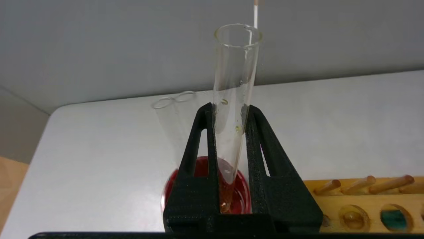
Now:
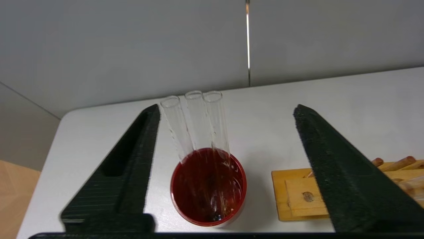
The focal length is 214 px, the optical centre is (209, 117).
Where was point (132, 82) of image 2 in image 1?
[126, 78]
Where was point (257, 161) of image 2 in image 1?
hidden
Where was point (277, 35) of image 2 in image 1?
[287, 28]
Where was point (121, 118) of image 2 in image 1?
[115, 116]
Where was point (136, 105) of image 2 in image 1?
[131, 102]
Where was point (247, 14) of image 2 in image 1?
[254, 4]
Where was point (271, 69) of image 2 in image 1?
[279, 67]
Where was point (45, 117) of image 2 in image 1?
[35, 112]
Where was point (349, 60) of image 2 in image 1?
[365, 59]
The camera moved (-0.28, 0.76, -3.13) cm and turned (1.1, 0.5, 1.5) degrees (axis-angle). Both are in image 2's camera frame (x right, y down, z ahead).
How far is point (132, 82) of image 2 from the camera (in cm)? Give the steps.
Match in image 1: (126, 78)
Lens distortion: small
Corrected for the turn = (126, 78) rotated by (-1.1, -0.5, -1.5) degrees = (123, 84)
Disparity in x = 123 - 132 = -9 px, too small to triangulate
Estimated depth: about 38.7 cm
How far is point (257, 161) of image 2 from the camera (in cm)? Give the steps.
Match in image 1: hidden, so can't triangulate
Estimated depth: about 32.7 cm
